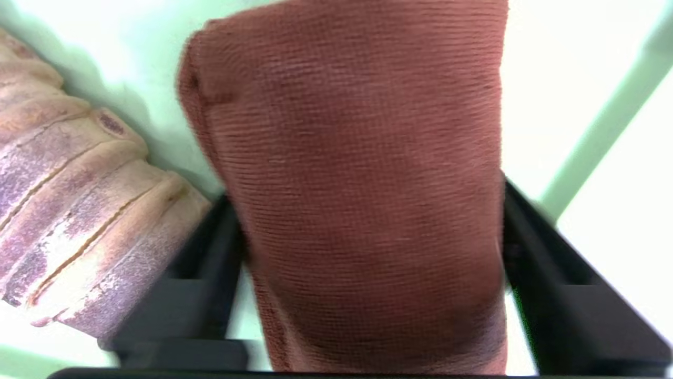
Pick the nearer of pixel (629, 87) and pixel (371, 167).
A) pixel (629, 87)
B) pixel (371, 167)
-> B)
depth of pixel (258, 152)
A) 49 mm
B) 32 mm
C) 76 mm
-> C)
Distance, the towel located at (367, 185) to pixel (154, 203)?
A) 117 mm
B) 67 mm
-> B)
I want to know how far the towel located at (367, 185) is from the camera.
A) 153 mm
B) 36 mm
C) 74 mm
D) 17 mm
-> C)
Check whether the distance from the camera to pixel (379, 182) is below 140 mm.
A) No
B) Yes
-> B)
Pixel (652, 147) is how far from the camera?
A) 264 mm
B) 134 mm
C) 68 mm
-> B)
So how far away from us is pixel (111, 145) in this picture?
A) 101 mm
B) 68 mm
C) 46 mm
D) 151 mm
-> A)
